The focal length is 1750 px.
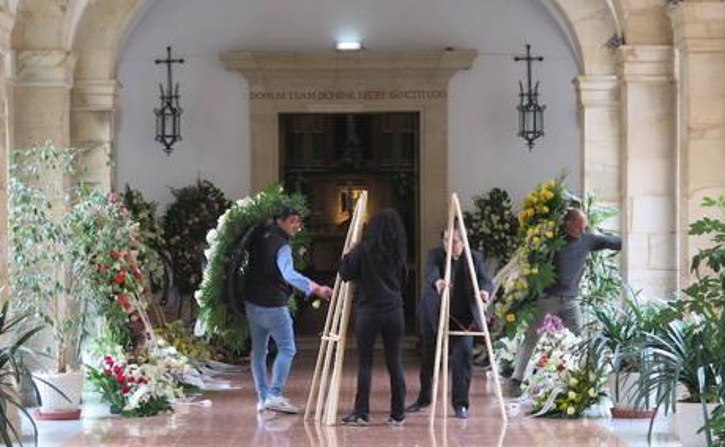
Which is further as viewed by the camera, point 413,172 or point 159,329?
point 413,172

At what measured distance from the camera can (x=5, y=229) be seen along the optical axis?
470 inches

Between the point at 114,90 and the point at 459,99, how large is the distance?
458cm

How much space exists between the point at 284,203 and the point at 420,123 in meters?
8.01

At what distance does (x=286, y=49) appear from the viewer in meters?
20.8

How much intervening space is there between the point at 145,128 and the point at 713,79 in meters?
9.93

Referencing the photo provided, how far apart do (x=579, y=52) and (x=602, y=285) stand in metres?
5.05

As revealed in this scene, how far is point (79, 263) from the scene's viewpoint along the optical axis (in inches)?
493

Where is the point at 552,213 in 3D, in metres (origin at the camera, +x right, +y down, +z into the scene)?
(1.48, -0.08, 13.62)

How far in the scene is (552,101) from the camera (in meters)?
20.9

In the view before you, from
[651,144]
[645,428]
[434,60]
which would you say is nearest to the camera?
[645,428]

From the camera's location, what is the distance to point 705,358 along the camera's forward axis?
8371 millimetres

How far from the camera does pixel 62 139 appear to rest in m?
15.8

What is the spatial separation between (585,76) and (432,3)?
10.0 feet

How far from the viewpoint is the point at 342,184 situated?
72.5 feet

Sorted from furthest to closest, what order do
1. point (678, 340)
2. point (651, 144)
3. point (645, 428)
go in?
point (651, 144) > point (645, 428) > point (678, 340)

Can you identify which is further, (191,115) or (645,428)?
(191,115)

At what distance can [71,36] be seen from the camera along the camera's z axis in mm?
16815

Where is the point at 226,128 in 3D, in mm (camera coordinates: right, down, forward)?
(-1627, -1138, 20933)

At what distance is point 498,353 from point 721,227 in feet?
25.8

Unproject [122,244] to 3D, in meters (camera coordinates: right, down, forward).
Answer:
(-1.82, 0.16, 13.26)

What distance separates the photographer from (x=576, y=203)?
14.0 meters
